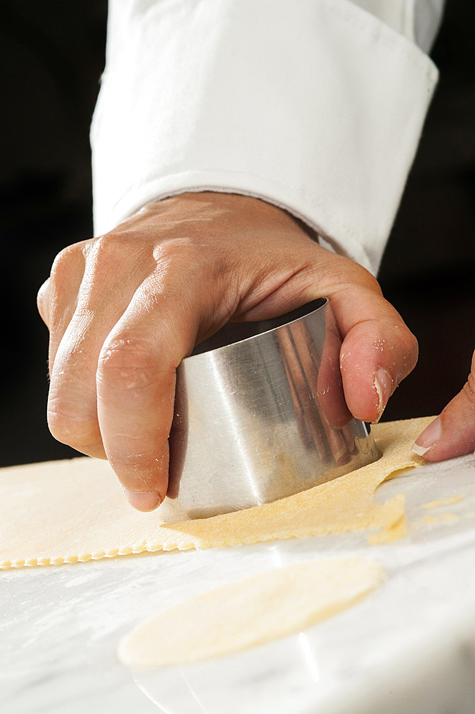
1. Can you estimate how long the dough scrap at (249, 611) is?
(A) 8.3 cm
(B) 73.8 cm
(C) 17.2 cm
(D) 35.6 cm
(A)
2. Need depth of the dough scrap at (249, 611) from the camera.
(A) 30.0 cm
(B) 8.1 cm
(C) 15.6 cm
(A)
